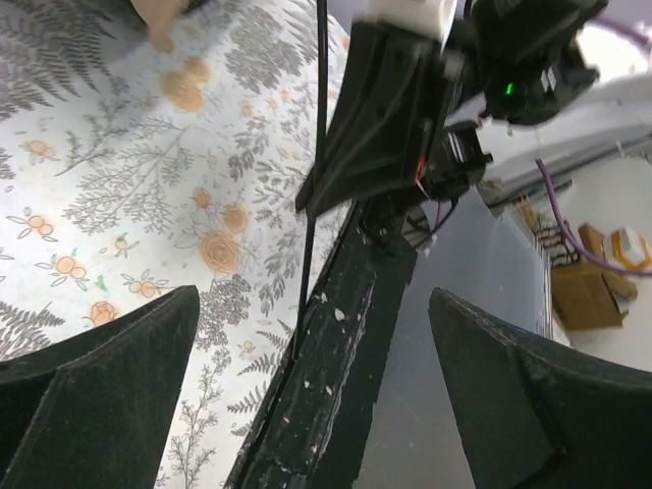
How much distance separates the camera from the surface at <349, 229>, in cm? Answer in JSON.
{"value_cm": 51.6}
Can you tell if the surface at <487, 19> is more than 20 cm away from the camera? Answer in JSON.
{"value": true}
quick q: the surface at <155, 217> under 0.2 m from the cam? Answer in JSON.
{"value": false}
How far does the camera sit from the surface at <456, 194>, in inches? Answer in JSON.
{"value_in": 20.3}
